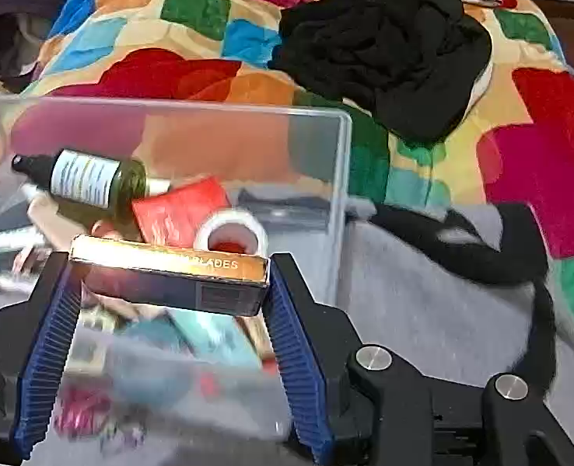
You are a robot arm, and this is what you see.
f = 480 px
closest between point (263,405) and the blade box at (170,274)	the blade box at (170,274)
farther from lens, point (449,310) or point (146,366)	point (449,310)
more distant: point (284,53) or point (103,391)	point (284,53)
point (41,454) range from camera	191 millimeters
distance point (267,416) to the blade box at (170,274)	102 millimeters
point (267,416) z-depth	185 millimeters
